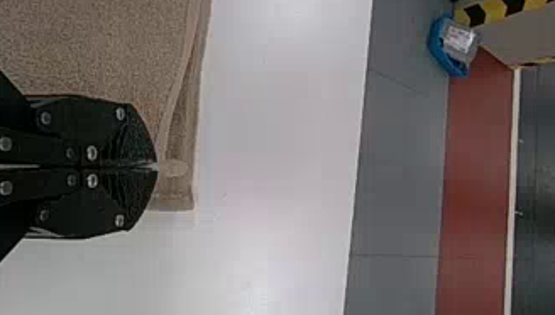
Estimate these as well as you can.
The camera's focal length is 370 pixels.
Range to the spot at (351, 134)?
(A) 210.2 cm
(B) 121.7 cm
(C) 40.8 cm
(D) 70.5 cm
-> C
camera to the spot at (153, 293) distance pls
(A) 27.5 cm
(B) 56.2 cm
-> A
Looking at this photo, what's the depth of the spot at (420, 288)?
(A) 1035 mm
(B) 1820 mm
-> B
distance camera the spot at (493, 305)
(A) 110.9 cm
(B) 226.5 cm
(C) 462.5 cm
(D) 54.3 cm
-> B
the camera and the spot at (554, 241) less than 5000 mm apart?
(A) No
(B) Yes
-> B
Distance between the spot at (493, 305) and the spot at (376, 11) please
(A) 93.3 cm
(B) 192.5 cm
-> B
